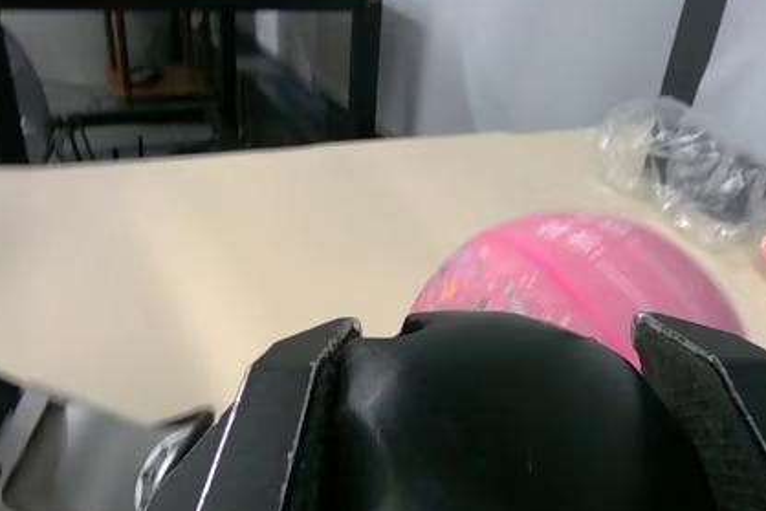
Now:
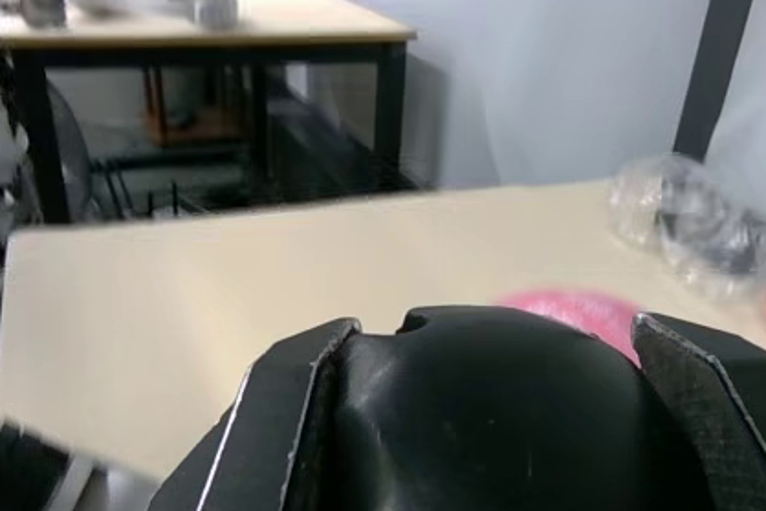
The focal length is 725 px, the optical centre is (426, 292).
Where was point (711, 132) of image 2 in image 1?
[700, 78]
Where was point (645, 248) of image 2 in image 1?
[635, 193]
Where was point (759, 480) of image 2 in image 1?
on the gripper
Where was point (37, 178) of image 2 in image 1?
out of view
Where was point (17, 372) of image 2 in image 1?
out of view
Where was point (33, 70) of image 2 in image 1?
out of view
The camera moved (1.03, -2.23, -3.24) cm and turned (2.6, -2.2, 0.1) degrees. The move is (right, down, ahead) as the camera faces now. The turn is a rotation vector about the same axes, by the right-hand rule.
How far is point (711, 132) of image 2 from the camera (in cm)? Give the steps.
Same point in image 1: (700, 78)
Lens distortion: small
Without the rotation = (700, 78) rotated by (-2.6, 2.2, -0.1) degrees = (728, 110)
Disparity in y = 110 - 132 = -22 px
Pixels from centre = 110 - 292 = -182 px
Depth = (focal length * move down - pixels from centre * move ahead) / disparity = (725 * (-2.23) - (-182) * (-3.24)) / (-22) = (-1616.75 - 589.68) / (-22) = -2206.43 / (-22) = 100.3 cm
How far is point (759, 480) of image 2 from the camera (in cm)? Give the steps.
Same point in image 1: it moves with the camera, so can't triangulate
Depth by eye: about 6.3 cm
